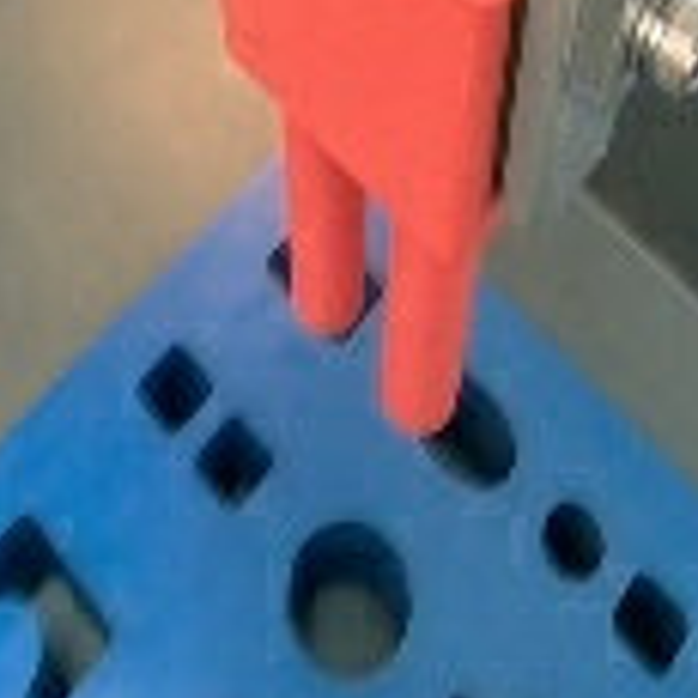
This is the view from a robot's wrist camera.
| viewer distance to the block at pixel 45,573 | 0.371 meters |
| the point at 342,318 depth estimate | 0.199 meters |
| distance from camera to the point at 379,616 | 0.376 meters |
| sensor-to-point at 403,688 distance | 0.323 meters |
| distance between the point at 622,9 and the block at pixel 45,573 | 0.315 meters |
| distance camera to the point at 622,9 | 0.111 meters |
